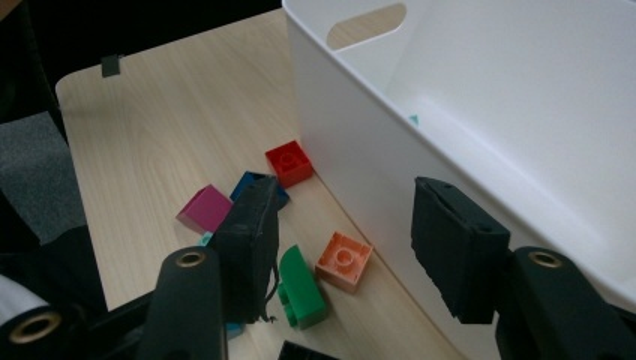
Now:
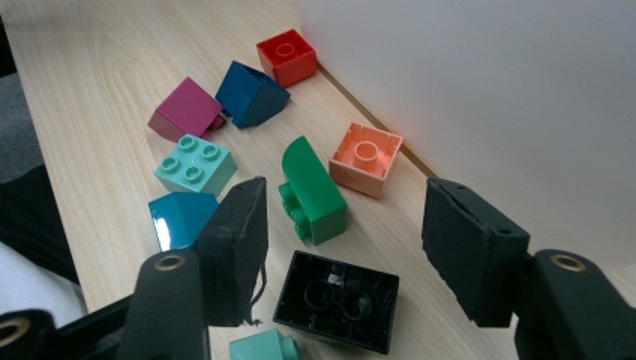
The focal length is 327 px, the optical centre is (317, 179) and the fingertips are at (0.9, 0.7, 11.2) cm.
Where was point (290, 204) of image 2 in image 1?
[283, 300]
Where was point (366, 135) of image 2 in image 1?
[345, 244]
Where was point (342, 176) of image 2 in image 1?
[325, 276]
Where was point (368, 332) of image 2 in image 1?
out of view
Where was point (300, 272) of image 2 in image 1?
[289, 357]
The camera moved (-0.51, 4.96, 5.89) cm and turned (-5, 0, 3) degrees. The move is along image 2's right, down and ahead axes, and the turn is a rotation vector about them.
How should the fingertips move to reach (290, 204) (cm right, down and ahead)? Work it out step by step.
Match in image 1: (283, 300)
Lens distortion: small
Without the rotation = (283, 300) rotated by (5, 0, -3) degrees = (289, 270)
Parallax in y = 270 - 204 = 66 px
Pixels from centre = 270 - 179 = 91 px
Depth = (focal length · move down - pixels from centre · move ahead) / parallax = (327 · 4.96 - 91 · 5.89) / 66 = (1621.92 - 535.99) / 66 = 1085.93 / 66 = 16.5 cm
Right of the camera = (x - centre x) · depth / focal length = (290 - 317) · 16.5 / 327 = -1.4 cm
Down from the camera = (y - centre y) · depth / focal length = (204 - 179) · 16.5 / 327 = 1.3 cm
From the fingertips = (right, down, depth) - fingertips = (-1.4, 1.3, 16.5) - (0.9, 0.7, 11.2) = (-2.3, 0.6, 5.3) cm
Would the fingertips close on that exact spot? no
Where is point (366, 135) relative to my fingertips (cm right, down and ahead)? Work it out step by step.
Match in image 1: (345, 244)
Lens distortion: small
Without the rotation = (345, 244) rotated by (5, 0, -3) degrees = (347, 213)
Parallax in y = 213 - 135 = 78 px
Pixels from centre = 213 - 179 = 34 px
Depth = (focal length · move down - pixels from centre · move ahead) / parallax = (327 · 4.96 - 34 · 5.89) / 78 = (1621.92 - 200.26) / 78 = 1421.66 / 78 = 18.2 cm
Right of the camera = (x - centre x) · depth / focal length = (366 - 317) · 18.2 / 327 = 2.7 cm
Down from the camera = (y - centre y) · depth / focal length = (135 - 179) · 18.2 / 327 = -2.4 cm
From the fingertips = (right, down, depth) - fingertips = (2.7, -2.4, 18.2) - (0.9, 0.7, 11.2) = (1.8, -3.1, 7.0) cm
Would the fingertips close on that exact spot? no
